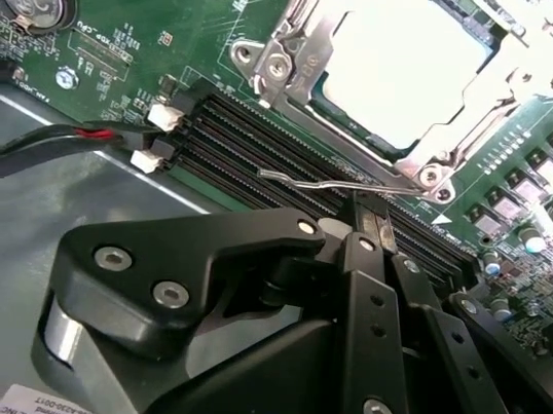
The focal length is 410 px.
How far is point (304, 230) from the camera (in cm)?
11.4
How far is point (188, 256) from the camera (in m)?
0.083
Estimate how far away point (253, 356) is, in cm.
7.5
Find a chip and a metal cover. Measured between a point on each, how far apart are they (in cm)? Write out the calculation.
Chip: at (406, 72), depth ≈ 13.4 cm
Metal cover: at (309, 62), depth ≈ 13.5 cm
Difference across the image ≈ 3.2 cm
Depth difference = 13.5 - 13.4 = 0.1 cm
Distance = √(difference across the image² + depth difference²) = √(3.2² + 0.1²) = 3.2 cm
